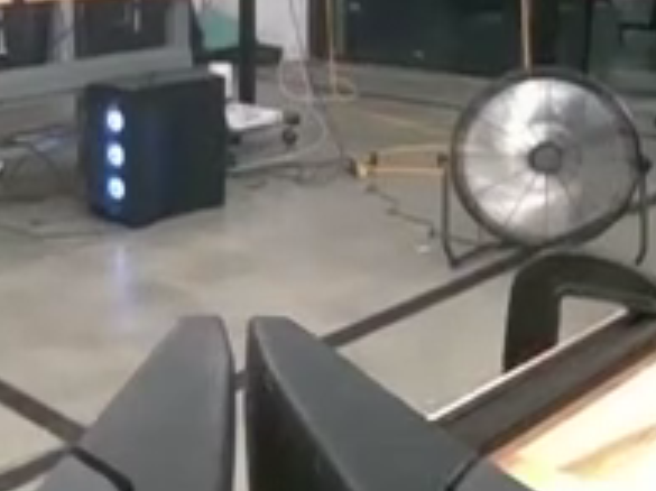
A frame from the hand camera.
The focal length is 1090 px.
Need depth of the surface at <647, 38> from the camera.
Around 4.53 m

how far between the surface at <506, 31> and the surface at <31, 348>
Around 3.10 m

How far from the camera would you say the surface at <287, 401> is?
Around 0.08 m

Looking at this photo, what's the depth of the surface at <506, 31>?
Around 4.83 m

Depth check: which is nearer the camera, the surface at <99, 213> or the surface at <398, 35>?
The surface at <99, 213>

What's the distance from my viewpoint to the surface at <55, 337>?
Around 2.37 m

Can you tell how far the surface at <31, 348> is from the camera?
Around 2.31 m

